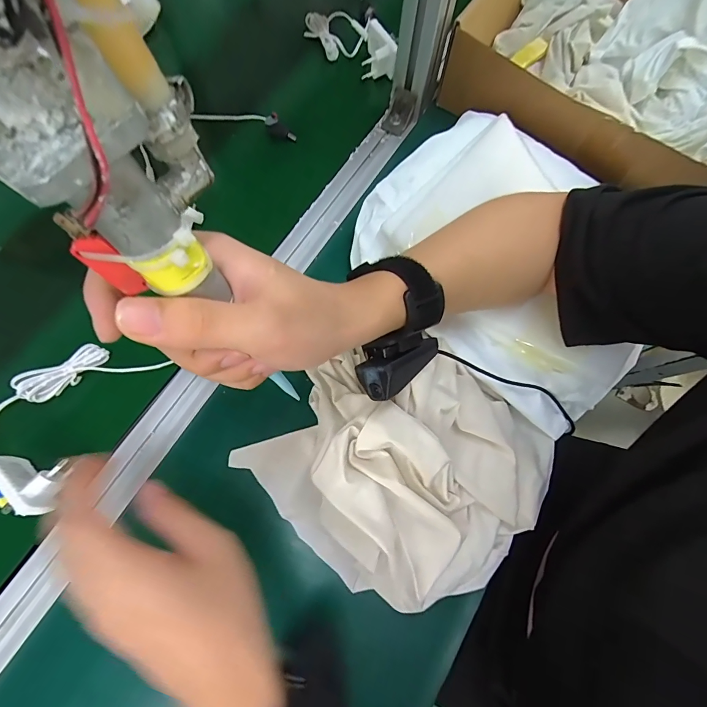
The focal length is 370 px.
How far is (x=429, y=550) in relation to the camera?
0.295 metres

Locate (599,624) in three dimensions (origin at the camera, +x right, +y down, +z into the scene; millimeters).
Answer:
(171, 189, 260)

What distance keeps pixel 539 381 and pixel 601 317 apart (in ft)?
0.273

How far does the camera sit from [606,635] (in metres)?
0.252

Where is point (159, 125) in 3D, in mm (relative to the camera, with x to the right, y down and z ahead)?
(-62, -73, 119)

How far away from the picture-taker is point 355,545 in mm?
307

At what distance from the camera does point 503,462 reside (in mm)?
317

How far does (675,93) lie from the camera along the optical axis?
1.296 feet

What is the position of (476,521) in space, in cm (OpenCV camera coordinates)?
(10.3, 14.0, 31.1)

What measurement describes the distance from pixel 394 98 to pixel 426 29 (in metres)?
0.074

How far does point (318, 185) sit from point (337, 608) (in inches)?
31.37

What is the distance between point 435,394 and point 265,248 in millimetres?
731

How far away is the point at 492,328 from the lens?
0.358 m

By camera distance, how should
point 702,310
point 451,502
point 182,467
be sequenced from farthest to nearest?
1. point 182,467
2. point 451,502
3. point 702,310

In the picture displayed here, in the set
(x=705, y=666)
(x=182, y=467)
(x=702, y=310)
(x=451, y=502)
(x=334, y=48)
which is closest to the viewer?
(x=705, y=666)

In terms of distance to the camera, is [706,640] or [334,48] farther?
[334,48]

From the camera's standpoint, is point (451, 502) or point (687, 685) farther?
point (451, 502)

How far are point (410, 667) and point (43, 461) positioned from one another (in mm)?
384

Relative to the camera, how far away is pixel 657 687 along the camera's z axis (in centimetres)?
20.3

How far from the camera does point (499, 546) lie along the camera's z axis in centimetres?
31.6

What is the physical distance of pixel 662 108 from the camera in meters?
0.400

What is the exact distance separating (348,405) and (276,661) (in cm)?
17.6
